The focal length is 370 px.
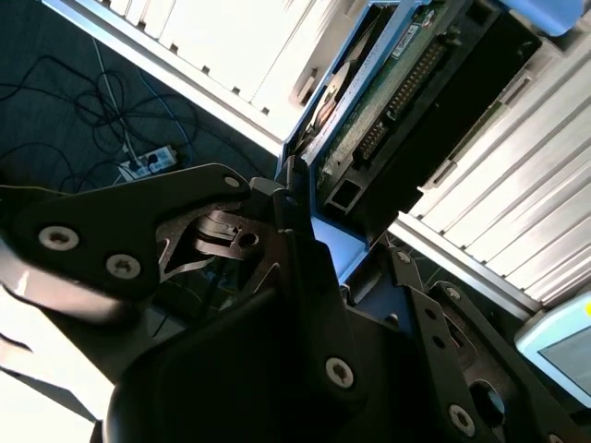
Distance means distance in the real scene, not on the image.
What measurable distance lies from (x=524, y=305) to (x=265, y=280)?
571 mm

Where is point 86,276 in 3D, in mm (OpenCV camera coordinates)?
(-37, 10, 64)

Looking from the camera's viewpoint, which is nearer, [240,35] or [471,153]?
[240,35]

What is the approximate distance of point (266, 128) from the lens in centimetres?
43.7

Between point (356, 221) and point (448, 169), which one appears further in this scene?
point (448, 169)

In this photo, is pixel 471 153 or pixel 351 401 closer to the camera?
pixel 351 401

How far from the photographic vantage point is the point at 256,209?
116mm

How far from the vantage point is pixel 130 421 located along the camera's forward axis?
0.169ft

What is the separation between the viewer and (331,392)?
62 millimetres

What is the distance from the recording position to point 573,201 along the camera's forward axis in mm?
447

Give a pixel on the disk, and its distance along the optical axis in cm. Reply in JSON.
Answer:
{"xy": [411, 102], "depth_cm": 11.4}

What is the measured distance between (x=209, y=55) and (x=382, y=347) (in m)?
0.394

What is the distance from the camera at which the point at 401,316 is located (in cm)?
10.0

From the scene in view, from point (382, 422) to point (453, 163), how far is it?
0.386m

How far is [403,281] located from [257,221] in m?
0.049

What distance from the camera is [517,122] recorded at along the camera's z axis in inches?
15.98

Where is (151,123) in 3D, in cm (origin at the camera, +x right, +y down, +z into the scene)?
(-51.7, -35.0, 131.9)

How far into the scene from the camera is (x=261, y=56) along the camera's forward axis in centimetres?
39.5
